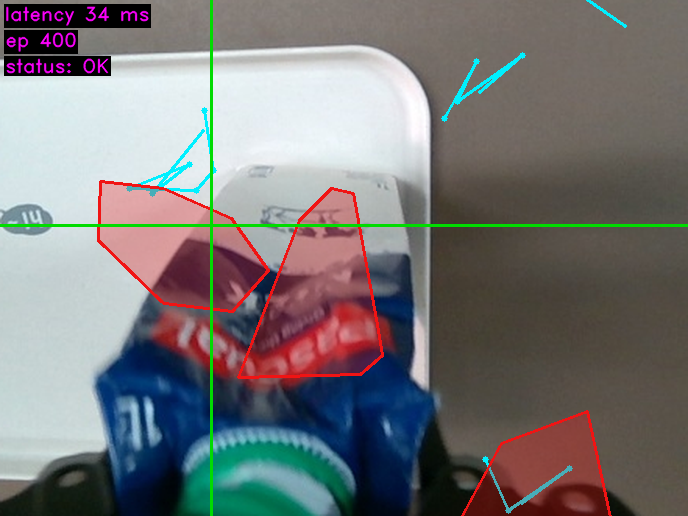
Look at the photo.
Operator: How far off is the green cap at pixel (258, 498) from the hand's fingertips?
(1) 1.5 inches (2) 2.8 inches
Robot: (2)
